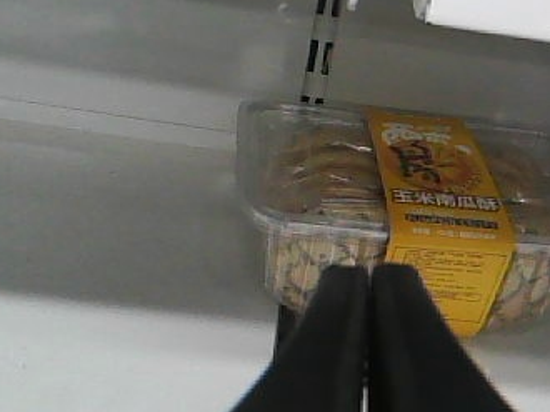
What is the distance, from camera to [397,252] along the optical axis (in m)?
0.461

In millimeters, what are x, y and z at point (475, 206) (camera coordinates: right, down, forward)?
(118, 1, 478)

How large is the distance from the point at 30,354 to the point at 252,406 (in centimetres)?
42.4

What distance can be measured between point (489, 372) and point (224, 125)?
291mm

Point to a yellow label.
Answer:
[415,204]

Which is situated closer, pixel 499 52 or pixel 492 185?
pixel 492 185

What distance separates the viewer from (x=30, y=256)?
55.0 centimetres

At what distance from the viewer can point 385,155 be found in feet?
1.700

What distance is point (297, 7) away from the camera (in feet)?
2.005

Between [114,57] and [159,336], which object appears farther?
[114,57]

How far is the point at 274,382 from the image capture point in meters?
0.087

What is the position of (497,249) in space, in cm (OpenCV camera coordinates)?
(12.5, 2.5, 46.1)

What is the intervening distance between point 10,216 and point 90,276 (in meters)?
0.083

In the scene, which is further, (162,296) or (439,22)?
(162,296)

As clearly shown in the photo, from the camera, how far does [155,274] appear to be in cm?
54.9

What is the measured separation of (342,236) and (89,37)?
0.945 ft

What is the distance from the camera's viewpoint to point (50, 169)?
0.635m

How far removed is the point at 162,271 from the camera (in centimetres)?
55.2
